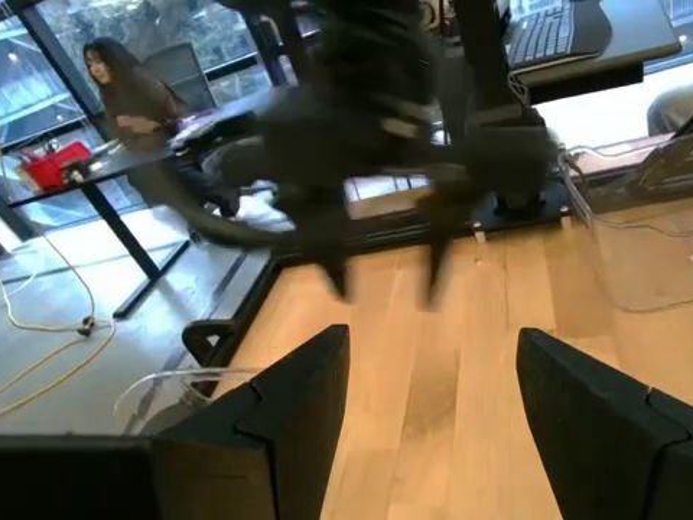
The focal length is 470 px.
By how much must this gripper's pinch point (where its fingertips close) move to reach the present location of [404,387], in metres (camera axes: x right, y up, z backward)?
(0.037, -0.104, -0.341)

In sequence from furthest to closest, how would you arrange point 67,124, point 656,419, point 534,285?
point 67,124
point 534,285
point 656,419

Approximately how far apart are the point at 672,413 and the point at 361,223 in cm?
67.0

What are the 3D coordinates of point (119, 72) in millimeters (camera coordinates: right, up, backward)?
(-1192, 986, -2572)

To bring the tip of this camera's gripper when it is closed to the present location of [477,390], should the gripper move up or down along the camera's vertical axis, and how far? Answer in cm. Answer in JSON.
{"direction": "down", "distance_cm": 9.8}

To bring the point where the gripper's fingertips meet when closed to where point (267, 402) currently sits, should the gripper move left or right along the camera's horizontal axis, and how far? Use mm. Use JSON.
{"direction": "left", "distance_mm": 31}

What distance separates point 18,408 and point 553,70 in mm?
2717

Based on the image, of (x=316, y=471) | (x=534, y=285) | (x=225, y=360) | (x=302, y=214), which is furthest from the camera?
(x=225, y=360)

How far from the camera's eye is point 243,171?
0.261 m

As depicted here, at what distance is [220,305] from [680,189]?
89.71 inches

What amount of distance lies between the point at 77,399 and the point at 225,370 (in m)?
2.076

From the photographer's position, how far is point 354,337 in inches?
21.19

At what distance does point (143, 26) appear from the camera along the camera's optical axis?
328.6 centimetres

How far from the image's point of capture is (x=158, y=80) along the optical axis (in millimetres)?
2638

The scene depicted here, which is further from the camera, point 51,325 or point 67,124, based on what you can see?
point 67,124

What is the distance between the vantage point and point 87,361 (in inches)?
98.81

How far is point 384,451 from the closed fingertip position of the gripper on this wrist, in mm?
327

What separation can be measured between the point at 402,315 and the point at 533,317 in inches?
5.82

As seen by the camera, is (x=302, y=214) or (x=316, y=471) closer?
(x=316, y=471)

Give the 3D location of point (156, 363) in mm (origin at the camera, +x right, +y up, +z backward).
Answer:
(-887, -487, -2274)

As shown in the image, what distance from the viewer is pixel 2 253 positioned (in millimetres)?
4391

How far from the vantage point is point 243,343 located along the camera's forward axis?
0.611 meters

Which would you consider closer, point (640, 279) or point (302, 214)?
point (302, 214)

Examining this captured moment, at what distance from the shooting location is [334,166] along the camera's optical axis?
0.203 m

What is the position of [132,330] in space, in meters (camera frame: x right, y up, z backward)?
(-1.149, -0.379, -2.617)

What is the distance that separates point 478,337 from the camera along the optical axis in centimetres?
46.5

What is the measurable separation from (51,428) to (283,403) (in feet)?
8.344
